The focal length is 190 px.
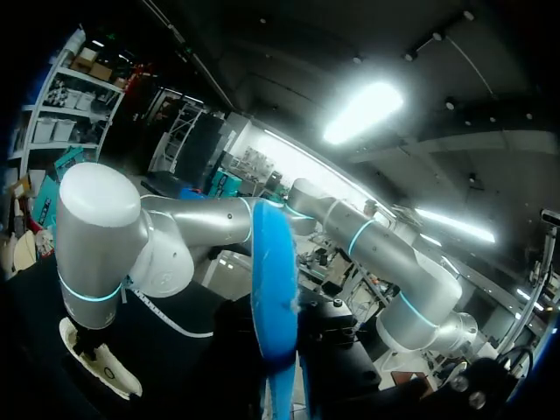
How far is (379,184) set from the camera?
382.8 centimetres

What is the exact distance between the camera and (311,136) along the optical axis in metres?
3.793

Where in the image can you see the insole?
(276, 290)

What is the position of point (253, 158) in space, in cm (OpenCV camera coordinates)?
(-58.2, -106.4, 383.7)

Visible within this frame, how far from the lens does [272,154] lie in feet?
12.726

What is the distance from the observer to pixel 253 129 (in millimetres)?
3843

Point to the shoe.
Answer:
[101, 368]

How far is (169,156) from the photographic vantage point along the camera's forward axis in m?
3.021

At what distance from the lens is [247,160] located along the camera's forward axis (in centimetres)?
382.7

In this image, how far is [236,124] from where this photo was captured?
3.791m

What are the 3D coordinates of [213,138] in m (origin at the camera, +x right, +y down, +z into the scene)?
(-0.630, -0.653, 1.565)

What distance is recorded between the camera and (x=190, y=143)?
1.596 meters
